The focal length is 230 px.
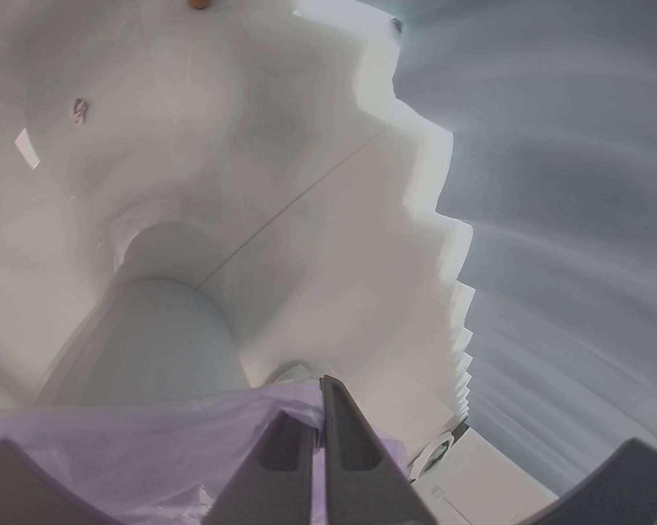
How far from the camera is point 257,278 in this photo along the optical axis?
0.949 feet

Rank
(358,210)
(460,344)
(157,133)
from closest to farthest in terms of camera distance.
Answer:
(157,133) → (358,210) → (460,344)

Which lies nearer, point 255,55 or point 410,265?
point 255,55

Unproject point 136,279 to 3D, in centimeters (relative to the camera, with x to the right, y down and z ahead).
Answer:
(-21.9, 1.9, 21.0)

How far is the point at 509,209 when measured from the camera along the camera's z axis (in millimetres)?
275

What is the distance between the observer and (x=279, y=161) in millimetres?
255

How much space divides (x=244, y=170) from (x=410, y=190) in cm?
28.5

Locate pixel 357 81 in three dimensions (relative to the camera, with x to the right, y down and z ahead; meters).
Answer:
(0.044, -0.253, 0.267)

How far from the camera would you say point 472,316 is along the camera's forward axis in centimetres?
63.6

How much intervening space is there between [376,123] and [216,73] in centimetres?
22.6

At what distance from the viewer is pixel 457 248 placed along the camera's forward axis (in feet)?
1.725

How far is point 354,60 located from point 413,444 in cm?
149.0

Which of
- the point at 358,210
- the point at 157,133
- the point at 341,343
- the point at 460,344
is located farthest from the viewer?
the point at 460,344

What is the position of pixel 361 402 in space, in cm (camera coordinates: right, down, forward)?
(8.8, 35.4, 52.1)

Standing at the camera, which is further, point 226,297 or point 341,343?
point 341,343

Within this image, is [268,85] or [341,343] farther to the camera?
[341,343]

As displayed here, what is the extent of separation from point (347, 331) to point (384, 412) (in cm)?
39.0

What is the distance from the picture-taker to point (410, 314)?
50.0 cm

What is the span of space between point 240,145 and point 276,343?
0.284 m

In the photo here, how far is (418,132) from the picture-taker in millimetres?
349

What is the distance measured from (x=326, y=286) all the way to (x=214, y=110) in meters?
0.282

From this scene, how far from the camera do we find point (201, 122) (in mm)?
196

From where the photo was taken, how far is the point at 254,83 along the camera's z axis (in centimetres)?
20.9
